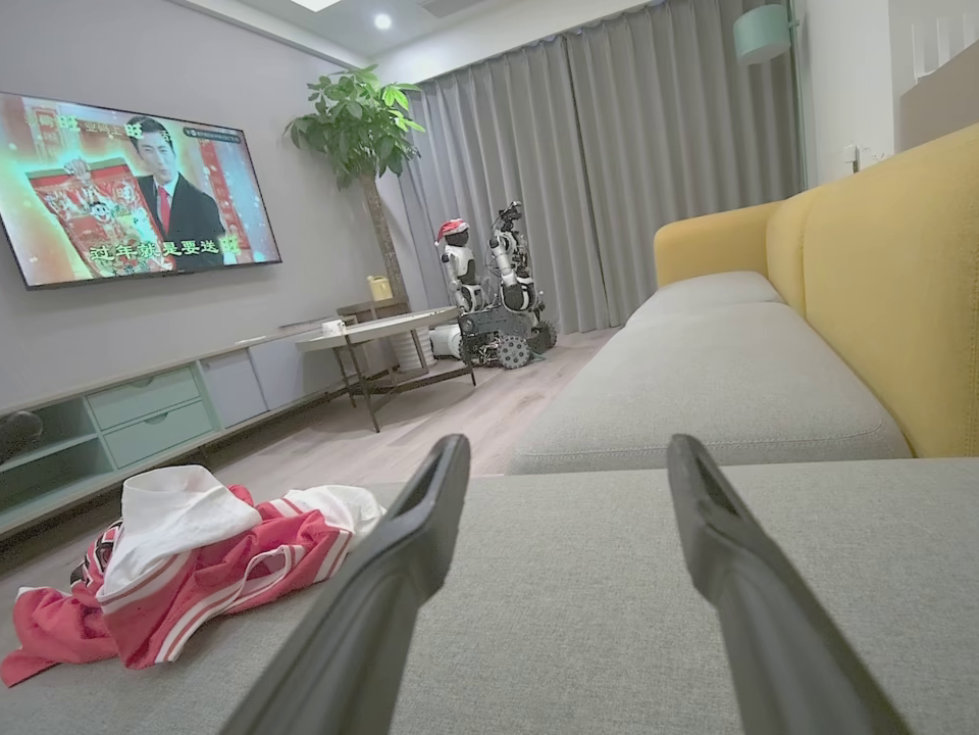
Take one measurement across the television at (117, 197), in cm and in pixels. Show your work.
Real size ~ 72.9 cm
Endpoints: (109, 109), (126, 277)
Size in pixels = sqrt((126 - 109)**2 + (277 - 109)**2) = 169 px
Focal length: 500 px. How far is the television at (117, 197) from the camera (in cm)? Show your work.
Distance = focal length * real size / size in pixels = 500 * 72.9 / 169 = 215.7 cm
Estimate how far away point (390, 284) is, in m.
3.246
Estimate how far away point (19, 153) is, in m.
1.750
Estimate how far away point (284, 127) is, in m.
2.979
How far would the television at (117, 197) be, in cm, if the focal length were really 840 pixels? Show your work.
Distance = focal length * real size / size in pixels = 840 * 72.9 / 169 = 362.3 cm
